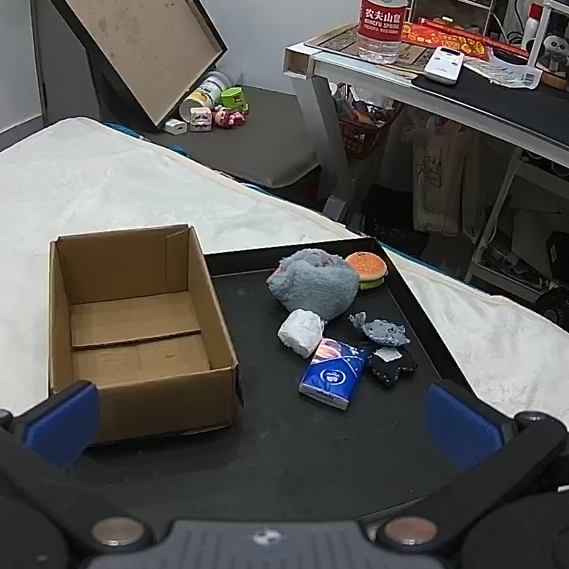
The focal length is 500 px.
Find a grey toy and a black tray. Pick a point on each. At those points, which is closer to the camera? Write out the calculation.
Grey toy: pixel (313, 279), depth ≈ 54.1 cm
Black tray: pixel (295, 458), depth ≈ 43.9 cm
Compare the depths: 43.9 < 54.1
Closer to the camera: black tray
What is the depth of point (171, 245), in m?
0.535
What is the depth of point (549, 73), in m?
0.680
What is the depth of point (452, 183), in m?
0.911
